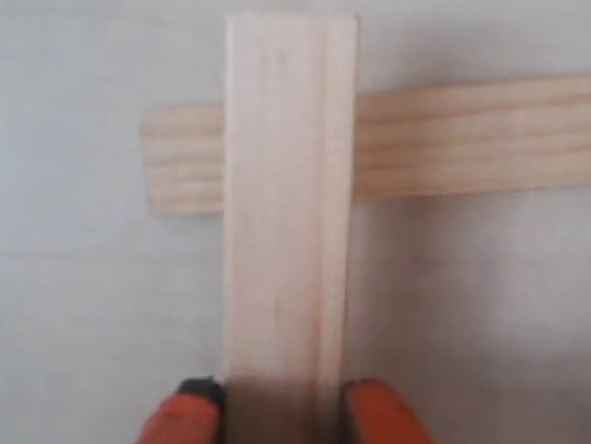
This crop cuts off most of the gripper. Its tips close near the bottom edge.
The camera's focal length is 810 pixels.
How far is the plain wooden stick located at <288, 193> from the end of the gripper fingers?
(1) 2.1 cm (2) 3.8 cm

2

